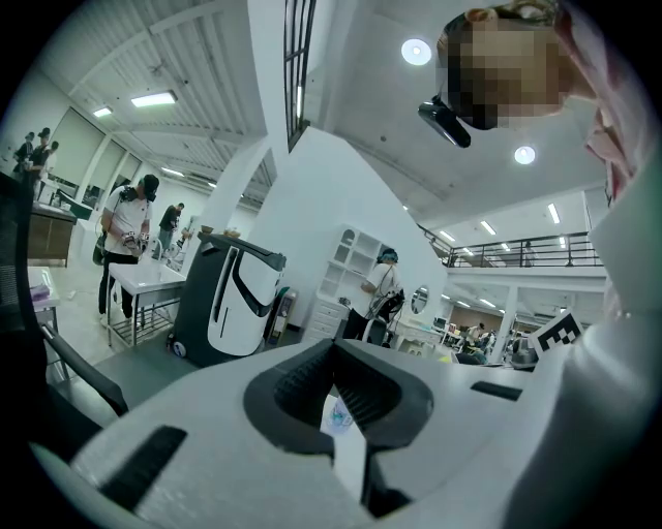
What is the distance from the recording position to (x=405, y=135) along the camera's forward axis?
3692 millimetres

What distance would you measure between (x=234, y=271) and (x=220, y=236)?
0.983ft

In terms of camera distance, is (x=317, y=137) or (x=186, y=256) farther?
(x=317, y=137)

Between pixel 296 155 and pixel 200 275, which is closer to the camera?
pixel 200 275

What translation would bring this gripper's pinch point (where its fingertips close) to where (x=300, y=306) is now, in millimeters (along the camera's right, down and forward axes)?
(-467, 629, 2233)

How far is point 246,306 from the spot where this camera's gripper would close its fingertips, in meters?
1.088

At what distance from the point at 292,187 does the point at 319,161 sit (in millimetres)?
721

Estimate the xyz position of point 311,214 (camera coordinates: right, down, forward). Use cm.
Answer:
(-29.3, -77.8, 243.6)

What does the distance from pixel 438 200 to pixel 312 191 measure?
5.920m

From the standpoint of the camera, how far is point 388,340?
2267 mm

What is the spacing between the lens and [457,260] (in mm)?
5042

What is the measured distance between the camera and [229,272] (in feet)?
3.145

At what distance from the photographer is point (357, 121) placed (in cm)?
386.1

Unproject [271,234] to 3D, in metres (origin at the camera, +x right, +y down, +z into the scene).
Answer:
(-0.911, -0.445, 2.319)

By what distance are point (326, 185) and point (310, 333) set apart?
231.4cm

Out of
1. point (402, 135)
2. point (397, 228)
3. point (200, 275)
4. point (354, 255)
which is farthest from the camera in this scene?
point (402, 135)

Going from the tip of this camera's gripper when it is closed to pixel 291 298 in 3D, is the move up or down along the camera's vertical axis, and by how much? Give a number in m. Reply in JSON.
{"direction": "down", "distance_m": 0.352}

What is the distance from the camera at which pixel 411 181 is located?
5.361 meters

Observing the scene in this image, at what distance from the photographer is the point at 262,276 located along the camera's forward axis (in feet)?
3.464

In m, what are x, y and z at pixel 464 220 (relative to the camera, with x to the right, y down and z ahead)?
(5.481, -1.711, 5.063)

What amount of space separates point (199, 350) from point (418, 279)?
3391 millimetres

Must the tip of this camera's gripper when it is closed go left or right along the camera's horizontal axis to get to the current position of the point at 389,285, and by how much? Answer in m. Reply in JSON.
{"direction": "right", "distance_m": 0.627}

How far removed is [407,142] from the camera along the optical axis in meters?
3.899

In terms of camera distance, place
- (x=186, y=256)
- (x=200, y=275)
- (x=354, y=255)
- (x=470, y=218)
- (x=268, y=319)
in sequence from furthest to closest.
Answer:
1. (x=470, y=218)
2. (x=354, y=255)
3. (x=268, y=319)
4. (x=186, y=256)
5. (x=200, y=275)

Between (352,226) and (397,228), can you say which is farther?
(397,228)

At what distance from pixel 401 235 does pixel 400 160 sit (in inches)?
154.20

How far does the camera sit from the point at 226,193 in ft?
4.521
